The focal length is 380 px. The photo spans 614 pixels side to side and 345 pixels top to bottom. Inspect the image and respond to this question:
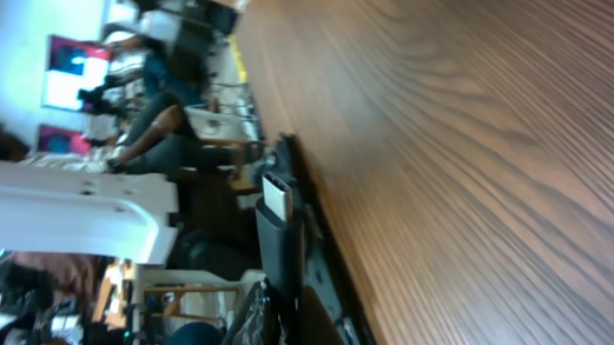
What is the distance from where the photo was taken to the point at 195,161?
5.970 feet

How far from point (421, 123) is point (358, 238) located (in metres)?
0.127

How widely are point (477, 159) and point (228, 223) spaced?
7.92 inches

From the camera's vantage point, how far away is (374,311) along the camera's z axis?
34.6 cm

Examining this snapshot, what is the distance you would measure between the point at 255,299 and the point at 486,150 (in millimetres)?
245

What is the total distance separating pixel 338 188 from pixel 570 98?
233 millimetres

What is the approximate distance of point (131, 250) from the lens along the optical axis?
0.306 meters

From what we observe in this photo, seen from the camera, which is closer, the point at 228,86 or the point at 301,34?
the point at 301,34

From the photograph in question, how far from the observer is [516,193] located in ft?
0.829

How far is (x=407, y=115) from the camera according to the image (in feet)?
1.143

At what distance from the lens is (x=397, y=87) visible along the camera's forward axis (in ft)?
1.198

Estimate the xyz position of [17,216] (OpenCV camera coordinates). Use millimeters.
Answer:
(-201, 30, 257)

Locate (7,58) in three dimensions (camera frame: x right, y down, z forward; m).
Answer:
(-2.255, -0.861, 2.753)

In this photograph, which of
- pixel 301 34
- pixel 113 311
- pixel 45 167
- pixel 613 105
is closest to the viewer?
pixel 613 105

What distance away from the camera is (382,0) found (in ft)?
1.332

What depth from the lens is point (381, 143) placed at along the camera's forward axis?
373 mm

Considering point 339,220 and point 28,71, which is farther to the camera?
point 28,71

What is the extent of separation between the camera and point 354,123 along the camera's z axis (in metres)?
0.416

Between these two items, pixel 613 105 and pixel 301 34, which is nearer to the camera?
pixel 613 105

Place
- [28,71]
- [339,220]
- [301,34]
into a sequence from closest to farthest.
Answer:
[339,220]
[301,34]
[28,71]

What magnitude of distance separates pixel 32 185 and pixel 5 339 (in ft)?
3.780

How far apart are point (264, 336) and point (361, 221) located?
0.321 metres

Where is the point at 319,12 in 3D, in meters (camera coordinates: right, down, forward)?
(0.018, -0.221, 0.522)
